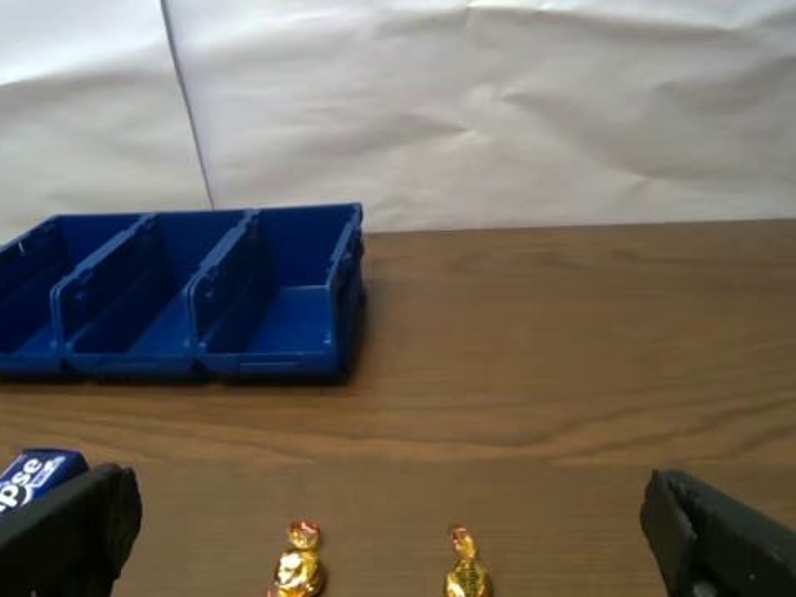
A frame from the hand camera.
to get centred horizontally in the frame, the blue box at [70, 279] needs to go right.
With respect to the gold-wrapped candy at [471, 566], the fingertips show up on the left side of the frame.
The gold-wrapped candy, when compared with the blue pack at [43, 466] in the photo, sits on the right.
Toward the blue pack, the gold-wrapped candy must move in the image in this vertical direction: up.
